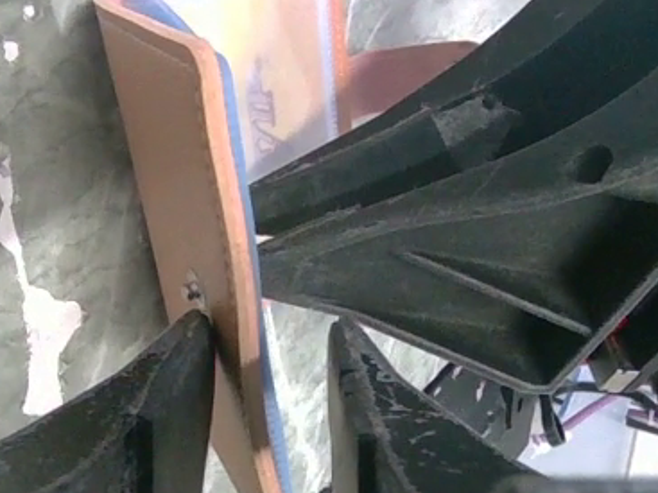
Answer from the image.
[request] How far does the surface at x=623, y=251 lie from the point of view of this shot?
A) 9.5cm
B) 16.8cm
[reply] B
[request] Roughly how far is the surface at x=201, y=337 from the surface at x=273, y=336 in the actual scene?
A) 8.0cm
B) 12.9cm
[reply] B
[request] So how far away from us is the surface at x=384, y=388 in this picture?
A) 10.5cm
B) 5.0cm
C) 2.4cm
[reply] A
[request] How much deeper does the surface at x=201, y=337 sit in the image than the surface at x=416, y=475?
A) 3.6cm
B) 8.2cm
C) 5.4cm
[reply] C
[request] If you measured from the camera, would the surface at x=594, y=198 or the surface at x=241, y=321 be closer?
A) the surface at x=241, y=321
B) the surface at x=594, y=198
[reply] A
